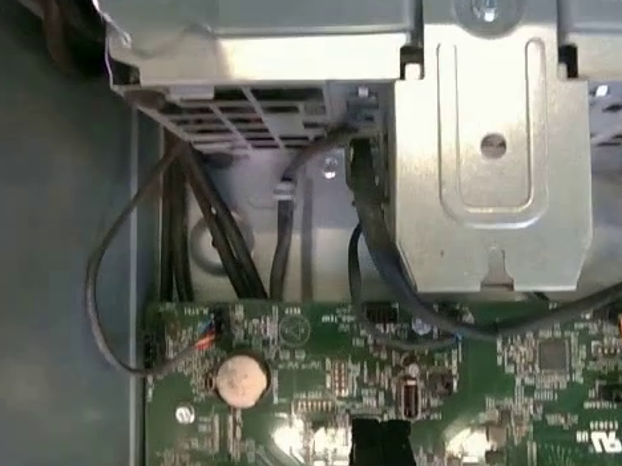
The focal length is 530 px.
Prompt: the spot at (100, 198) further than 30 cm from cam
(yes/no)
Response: no

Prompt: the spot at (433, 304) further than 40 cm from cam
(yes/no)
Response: no

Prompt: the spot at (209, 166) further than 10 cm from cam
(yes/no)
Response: yes

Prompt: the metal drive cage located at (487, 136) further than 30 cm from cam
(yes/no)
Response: no

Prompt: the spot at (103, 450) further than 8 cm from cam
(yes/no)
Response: yes

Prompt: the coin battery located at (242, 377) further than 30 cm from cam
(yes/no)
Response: no

